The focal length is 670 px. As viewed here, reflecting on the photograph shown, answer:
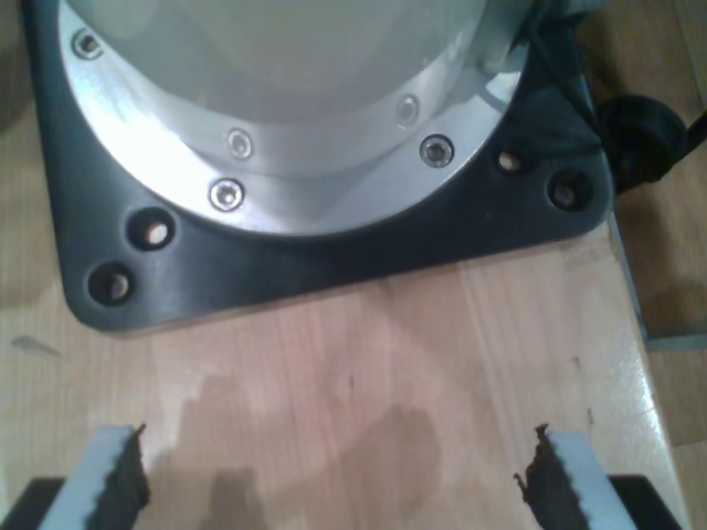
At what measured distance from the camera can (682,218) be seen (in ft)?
2.971

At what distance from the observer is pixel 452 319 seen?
0.177m

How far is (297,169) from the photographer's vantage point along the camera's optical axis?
0.161 meters

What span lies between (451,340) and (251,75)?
0.297ft

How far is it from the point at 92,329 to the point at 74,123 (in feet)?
0.179

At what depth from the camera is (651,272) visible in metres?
0.896

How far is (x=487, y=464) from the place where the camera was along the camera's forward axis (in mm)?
172

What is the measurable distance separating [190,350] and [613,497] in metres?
0.107

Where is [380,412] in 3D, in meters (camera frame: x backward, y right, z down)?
(-0.174, 0.007, 0.037)

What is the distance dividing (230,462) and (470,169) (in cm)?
9.7

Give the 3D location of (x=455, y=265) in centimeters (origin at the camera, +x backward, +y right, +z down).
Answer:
(-17.9, 2.7, -0.1)

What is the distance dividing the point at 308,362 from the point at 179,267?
4.1 cm

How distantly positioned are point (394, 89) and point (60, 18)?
9.5cm

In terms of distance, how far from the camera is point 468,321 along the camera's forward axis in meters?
0.177

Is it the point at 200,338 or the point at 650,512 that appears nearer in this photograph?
the point at 650,512

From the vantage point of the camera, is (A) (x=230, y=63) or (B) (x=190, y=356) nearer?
(A) (x=230, y=63)

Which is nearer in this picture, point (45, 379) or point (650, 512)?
point (650, 512)

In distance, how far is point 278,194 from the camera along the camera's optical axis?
0.166 meters

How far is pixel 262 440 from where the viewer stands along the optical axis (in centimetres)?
17.3

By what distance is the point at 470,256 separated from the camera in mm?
174

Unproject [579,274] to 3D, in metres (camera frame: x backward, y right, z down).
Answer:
(-0.179, 0.059, 0.001)
